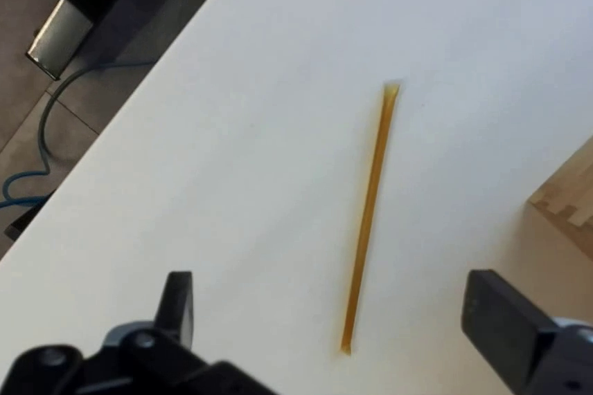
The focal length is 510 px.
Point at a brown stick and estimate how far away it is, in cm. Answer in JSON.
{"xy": [369, 218], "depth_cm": 29.4}
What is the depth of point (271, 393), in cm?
9.1
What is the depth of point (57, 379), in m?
0.100
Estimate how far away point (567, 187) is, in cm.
27.0
